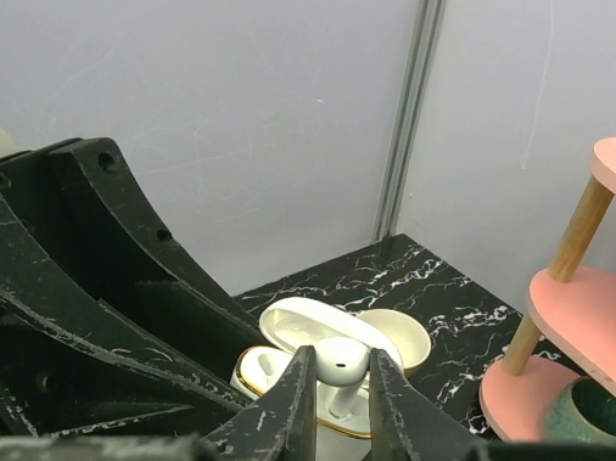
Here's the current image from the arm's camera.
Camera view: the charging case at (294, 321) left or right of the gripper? left
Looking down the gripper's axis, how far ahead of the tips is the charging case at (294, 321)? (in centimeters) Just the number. 1.7
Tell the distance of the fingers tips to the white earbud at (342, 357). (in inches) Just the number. 0.3
